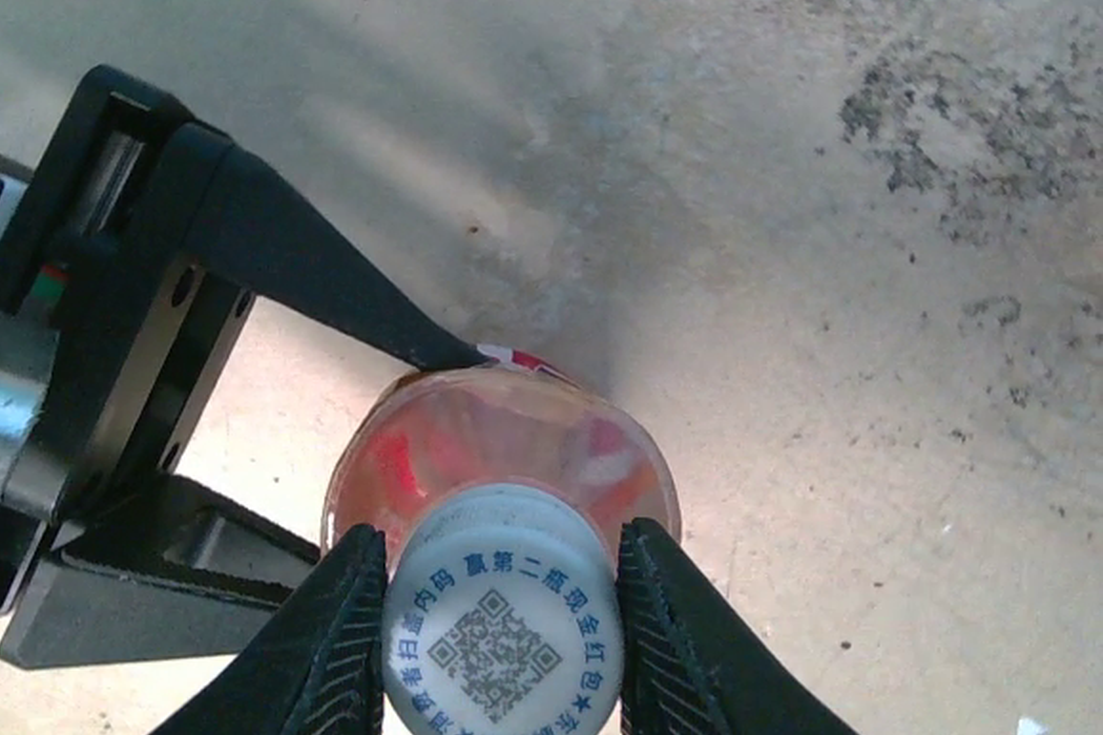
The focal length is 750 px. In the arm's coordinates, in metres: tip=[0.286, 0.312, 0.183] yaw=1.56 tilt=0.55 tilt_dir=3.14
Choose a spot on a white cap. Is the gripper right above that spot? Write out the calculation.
White cap: at (497, 619)
Where the gripper would land: (504, 561)
Gap right in the picture ≈ -0.001 m
Gap up in the picture ≈ -0.004 m
Picture right, in the arm's axes = (cos(yaw), sin(yaw)) = (cos(1.56), sin(1.56)) = (0.011, 1.000)
Picture up, in the arm's axes = (-sin(yaw), cos(yaw)) = (-1.000, 0.011)
Move = gap right · picture right + gap up · picture up = -0.001 · (0.011, 1.000) + (-0.004) · (-1.000, 0.011) = (0.004, -0.001) m
New position = tip + move = (0.286, 0.312) + (0.004, -0.001) = (0.290, 0.311) m
Length of the move = √(0.004² + (-0.001)²) = 0.004 m
Lined up (within 0.02 m)? 0.004 < 0.02, so yes
